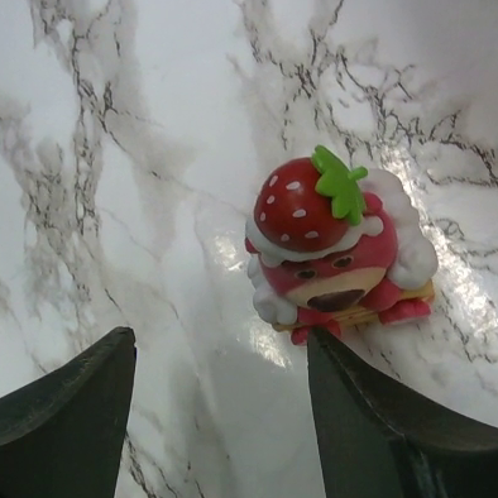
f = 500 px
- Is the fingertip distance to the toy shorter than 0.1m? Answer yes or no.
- Yes
